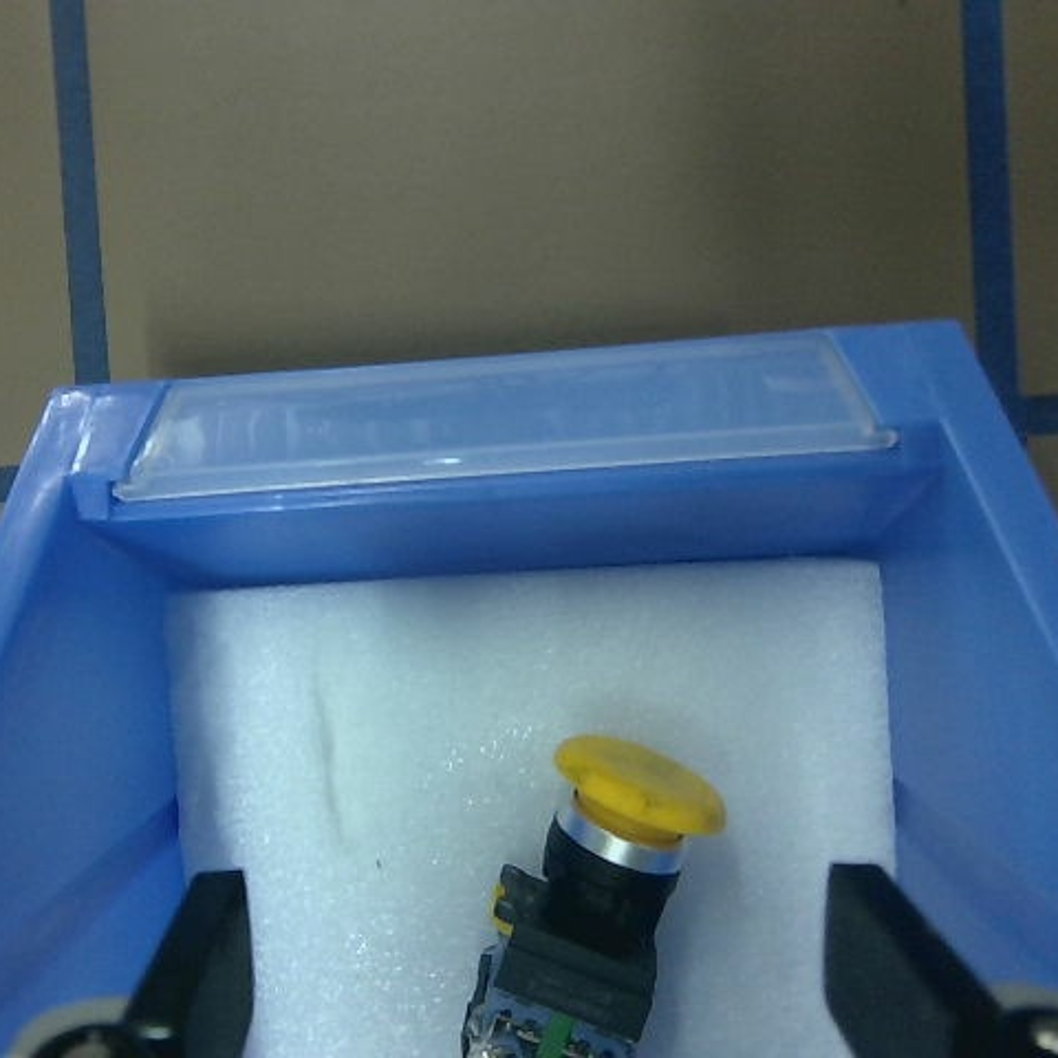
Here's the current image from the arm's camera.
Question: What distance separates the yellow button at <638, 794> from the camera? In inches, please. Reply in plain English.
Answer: Along the camera's viewing axis, the yellow button at <638, 794> is 8 in out.

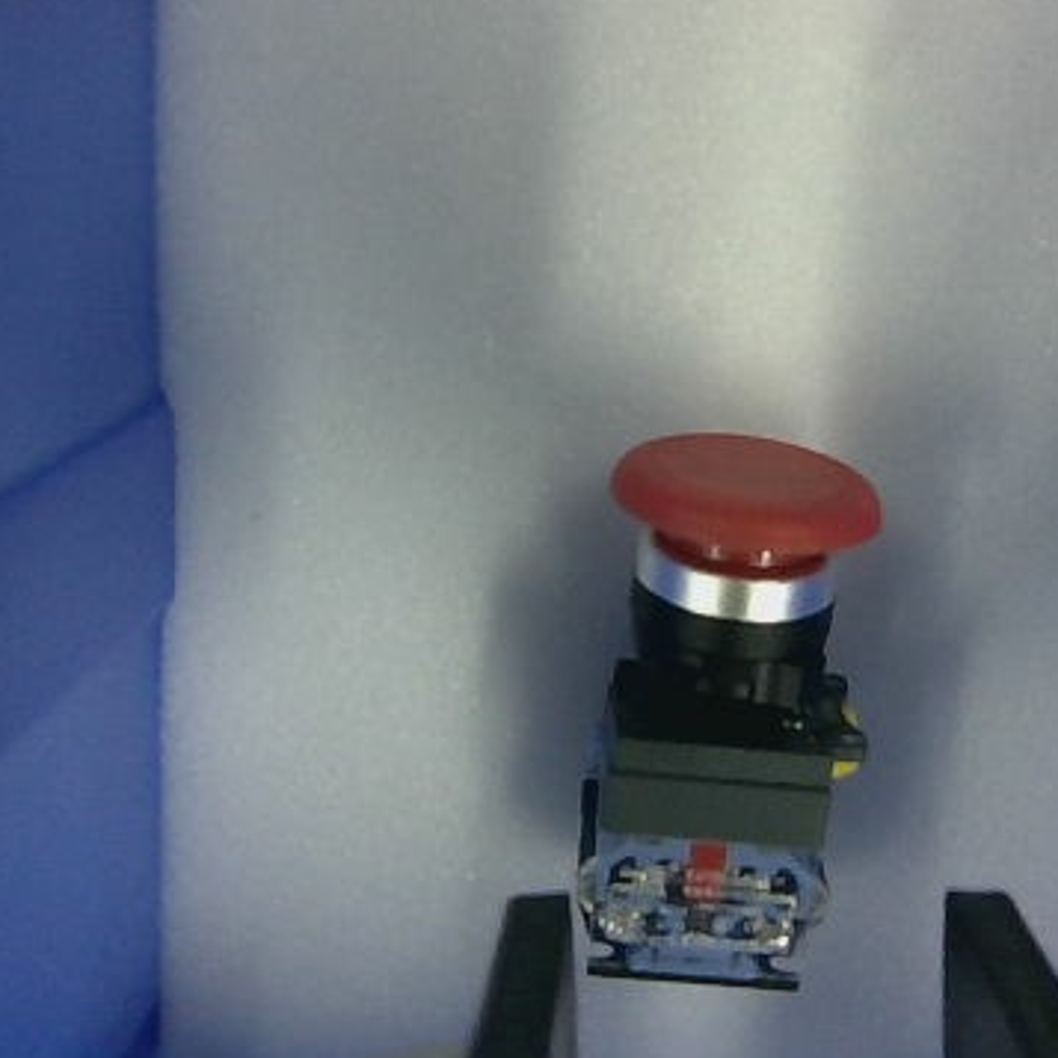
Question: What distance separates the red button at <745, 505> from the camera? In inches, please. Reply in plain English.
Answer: Along the camera's viewing axis, the red button at <745, 505> is 8 in out.

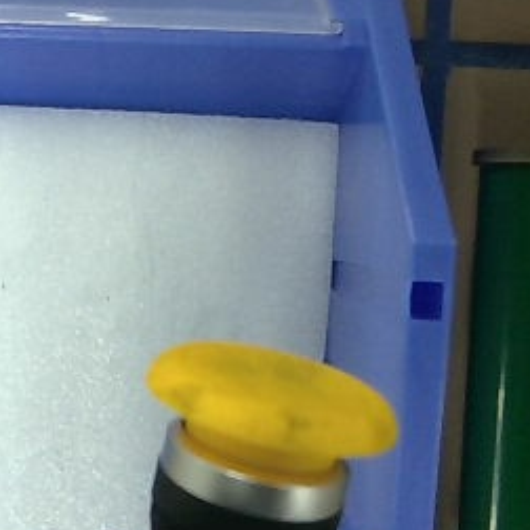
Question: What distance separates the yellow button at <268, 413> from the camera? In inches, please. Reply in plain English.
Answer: Along the camera's viewing axis, the yellow button at <268, 413> is 6 in out.

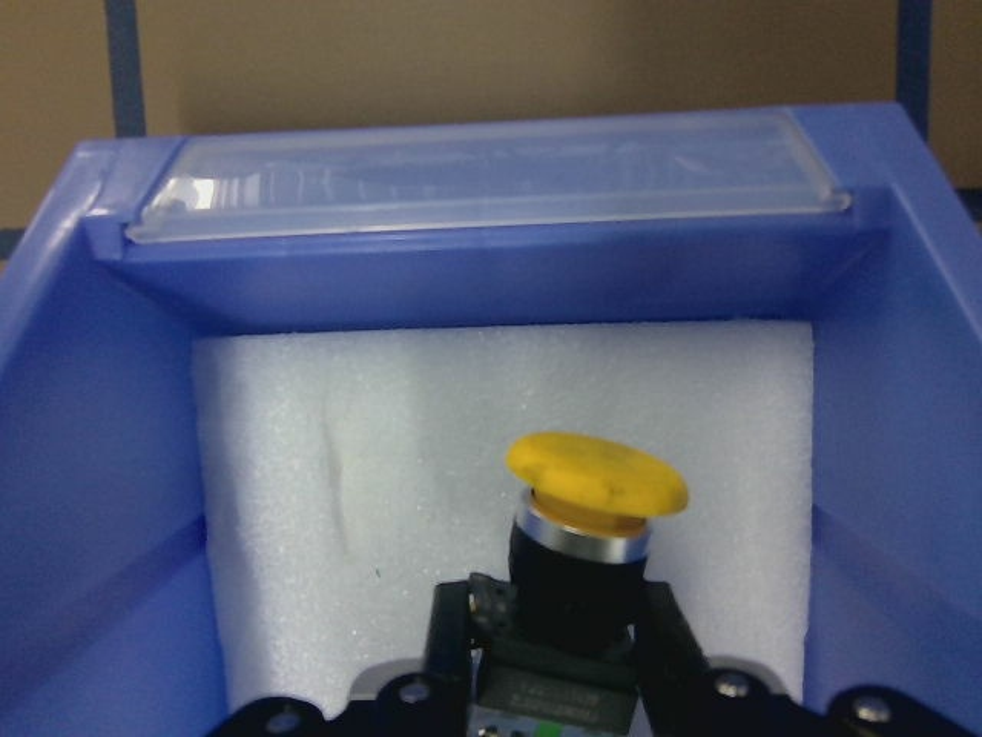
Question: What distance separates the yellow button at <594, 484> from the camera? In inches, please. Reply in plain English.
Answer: Along the camera's viewing axis, the yellow button at <594, 484> is 6 in out.

